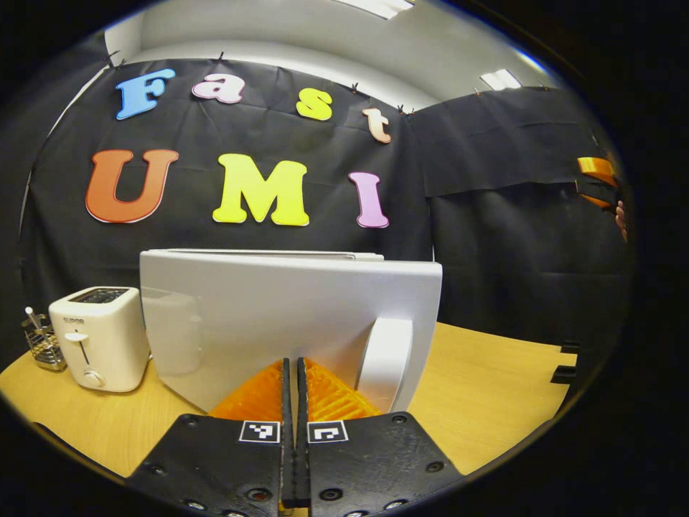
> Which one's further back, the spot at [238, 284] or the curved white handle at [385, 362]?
It would be the spot at [238, 284].
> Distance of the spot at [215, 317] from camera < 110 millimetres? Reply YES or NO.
NO
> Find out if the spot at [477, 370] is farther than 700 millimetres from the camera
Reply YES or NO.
NO
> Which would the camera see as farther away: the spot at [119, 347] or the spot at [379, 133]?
The spot at [379, 133], by depth.
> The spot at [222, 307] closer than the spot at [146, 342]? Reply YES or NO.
YES
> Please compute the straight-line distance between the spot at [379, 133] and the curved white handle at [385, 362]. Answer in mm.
They're about 1218 millimetres apart.
